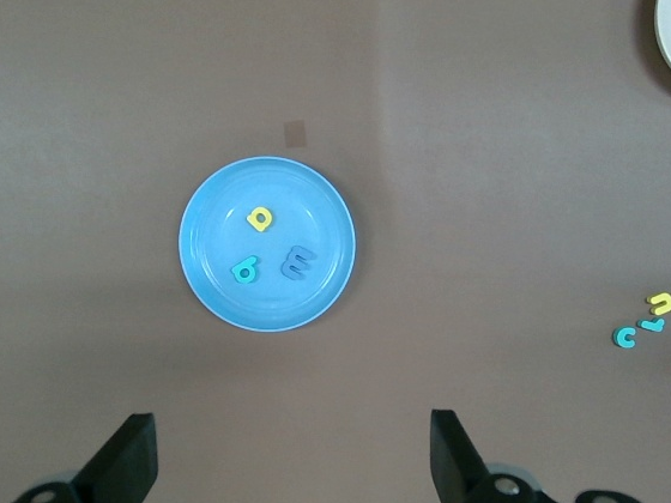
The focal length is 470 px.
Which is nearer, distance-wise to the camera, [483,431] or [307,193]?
[307,193]

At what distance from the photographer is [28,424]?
1.840 ft

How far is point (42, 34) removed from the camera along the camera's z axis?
514 mm

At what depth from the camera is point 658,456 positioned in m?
0.577

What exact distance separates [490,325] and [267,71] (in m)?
0.394

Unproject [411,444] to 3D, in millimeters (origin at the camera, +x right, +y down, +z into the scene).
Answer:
(93, 236, 571)

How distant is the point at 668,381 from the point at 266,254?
50.6 centimetres

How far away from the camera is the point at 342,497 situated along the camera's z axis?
22.70 inches

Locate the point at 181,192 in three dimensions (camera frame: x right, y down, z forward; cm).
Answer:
(-17.9, -6.9, 53.5)

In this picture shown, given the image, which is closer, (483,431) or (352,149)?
(352,149)

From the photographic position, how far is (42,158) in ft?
1.734

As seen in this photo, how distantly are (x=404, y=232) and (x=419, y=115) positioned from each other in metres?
0.136

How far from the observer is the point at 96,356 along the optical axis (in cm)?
55.4

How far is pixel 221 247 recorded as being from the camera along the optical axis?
537 millimetres

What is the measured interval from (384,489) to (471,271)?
0.290 m

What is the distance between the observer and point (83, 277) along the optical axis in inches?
21.40
